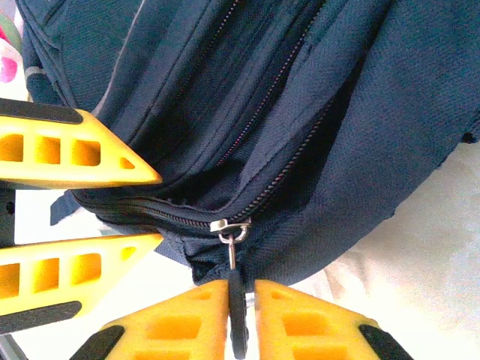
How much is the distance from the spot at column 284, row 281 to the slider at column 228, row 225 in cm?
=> 3.0 cm
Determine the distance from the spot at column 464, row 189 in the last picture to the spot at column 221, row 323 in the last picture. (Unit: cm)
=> My estimate is 10.0 cm.
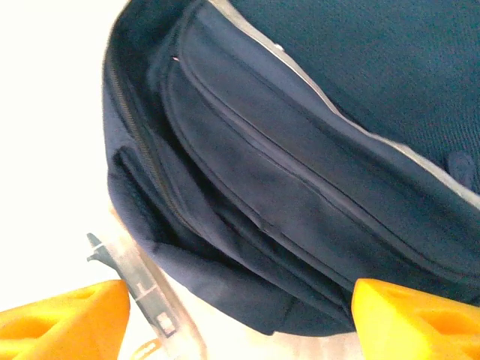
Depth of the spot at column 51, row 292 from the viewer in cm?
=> About 20.4 cm from the camera.
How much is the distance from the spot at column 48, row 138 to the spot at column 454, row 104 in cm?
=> The distance is about 27.4 cm.
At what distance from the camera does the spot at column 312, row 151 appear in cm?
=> I'd estimate 16.6 cm.
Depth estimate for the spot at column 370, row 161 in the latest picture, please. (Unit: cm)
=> 16.5 cm, roughly.
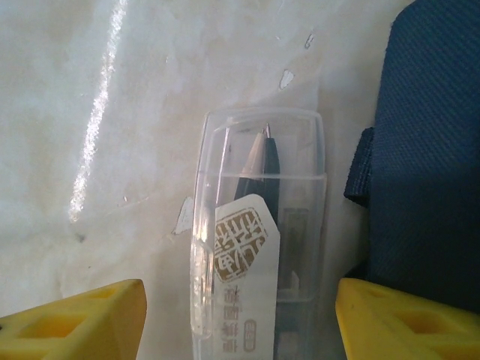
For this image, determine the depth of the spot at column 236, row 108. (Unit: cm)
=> 11.1 cm, roughly.
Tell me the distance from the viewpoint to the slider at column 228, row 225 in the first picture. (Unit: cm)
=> 9.7 cm, roughly.
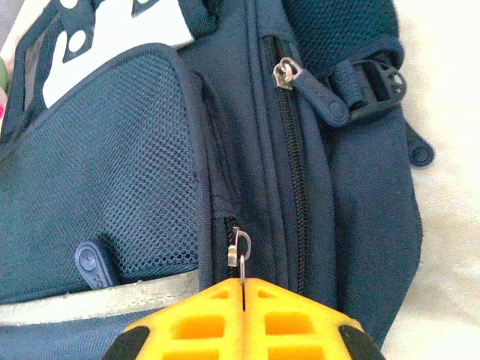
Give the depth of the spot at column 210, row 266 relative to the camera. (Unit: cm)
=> About 9.5 cm from the camera.
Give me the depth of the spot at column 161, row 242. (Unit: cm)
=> The spot at column 161, row 242 sits about 10.5 cm away.
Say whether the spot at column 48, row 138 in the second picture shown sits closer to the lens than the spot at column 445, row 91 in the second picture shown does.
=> No.
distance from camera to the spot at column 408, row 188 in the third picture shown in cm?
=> 8.2 cm.
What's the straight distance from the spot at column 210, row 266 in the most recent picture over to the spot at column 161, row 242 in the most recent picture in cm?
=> 2.2 cm or so.
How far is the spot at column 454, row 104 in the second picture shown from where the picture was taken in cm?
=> Roughly 17.1 cm.
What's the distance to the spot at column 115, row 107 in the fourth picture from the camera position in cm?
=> About 13.1 cm from the camera.
